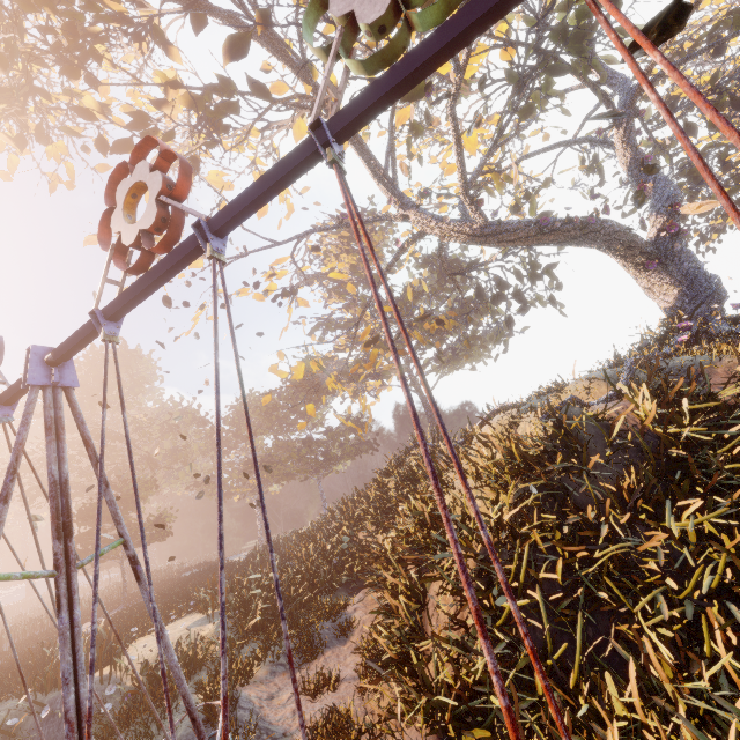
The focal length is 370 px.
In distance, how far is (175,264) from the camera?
2.85m

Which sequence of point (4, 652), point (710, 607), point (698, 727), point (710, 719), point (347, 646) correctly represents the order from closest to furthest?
point (710, 719), point (698, 727), point (710, 607), point (347, 646), point (4, 652)

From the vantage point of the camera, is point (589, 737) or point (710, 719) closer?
point (710, 719)

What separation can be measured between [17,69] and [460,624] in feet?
70.6

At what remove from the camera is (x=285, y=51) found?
45.4 feet

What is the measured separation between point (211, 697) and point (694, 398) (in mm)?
12801

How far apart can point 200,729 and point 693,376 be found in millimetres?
10063

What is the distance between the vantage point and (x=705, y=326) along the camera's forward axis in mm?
12602

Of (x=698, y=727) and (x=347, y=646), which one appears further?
(x=347, y=646)

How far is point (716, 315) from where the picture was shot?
505 inches

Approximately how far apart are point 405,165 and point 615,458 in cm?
633

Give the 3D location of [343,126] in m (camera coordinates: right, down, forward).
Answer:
(-0.16, -1.45, 2.21)

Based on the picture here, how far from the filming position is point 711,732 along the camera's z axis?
4023mm

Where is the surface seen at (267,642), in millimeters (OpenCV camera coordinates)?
(-3187, 8481, 11523)

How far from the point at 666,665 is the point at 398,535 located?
285 inches

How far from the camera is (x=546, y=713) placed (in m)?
4.95

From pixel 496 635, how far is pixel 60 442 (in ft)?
23.4

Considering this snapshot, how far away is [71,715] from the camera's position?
286 centimetres

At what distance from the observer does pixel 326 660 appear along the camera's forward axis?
400 inches

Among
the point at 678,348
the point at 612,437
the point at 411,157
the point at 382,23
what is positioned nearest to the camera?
the point at 382,23

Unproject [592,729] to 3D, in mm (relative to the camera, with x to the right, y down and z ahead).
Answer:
(2618, 4222, 4352)

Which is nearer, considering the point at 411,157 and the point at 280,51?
the point at 280,51

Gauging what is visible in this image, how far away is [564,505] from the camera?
7.17 m
